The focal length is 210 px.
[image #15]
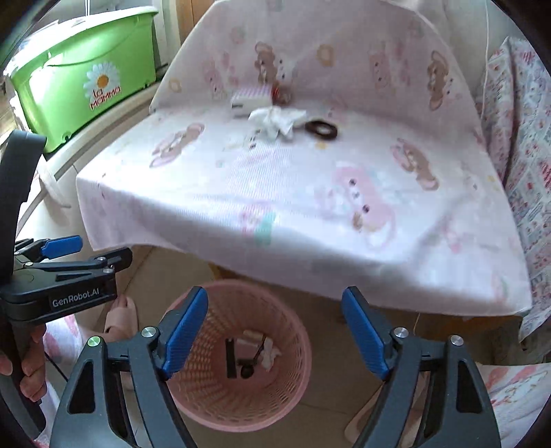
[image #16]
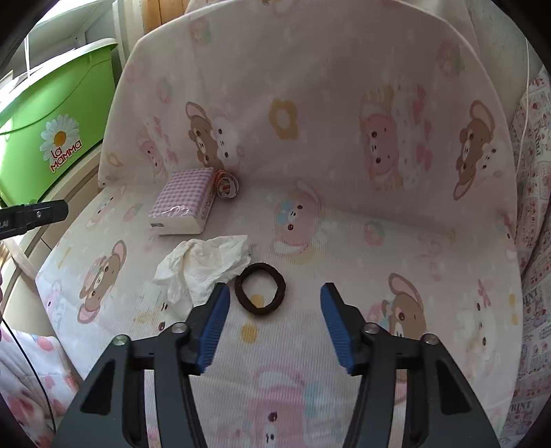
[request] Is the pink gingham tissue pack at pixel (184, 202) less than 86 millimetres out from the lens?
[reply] no
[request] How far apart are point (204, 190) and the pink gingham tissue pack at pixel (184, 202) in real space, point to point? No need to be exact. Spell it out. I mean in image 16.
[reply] twenty-two millimetres
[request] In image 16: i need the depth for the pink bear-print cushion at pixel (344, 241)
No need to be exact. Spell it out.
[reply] one hundred seventy-two millimetres
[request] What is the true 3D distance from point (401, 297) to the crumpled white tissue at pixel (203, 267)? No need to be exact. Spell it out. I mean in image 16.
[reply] one hundred fifty-one millimetres
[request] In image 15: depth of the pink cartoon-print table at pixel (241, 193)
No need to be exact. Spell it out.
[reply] one hundred fifty millimetres
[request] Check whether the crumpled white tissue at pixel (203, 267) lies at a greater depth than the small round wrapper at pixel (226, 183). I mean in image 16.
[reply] no
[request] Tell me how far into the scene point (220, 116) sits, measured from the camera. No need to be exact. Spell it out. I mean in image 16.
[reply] one hundred sixty-nine millimetres
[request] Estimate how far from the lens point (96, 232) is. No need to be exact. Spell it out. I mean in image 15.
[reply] two hundred forty-eight millimetres
